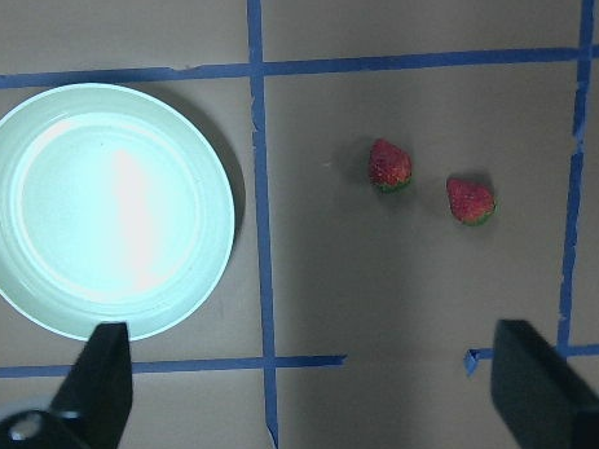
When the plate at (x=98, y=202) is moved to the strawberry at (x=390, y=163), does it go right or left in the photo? right
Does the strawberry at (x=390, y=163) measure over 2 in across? no
